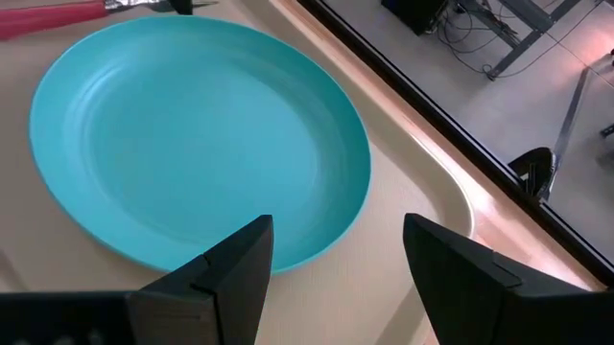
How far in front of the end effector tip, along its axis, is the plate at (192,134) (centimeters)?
approx. 15.7 cm
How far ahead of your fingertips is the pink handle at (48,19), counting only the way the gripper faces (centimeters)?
approx. 17.9 cm
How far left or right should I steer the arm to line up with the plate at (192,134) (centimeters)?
left 11.2 cm
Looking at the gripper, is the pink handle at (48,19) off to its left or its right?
left
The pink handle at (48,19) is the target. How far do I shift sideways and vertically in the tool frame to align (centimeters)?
left 22.4 cm, then up 8.4 cm
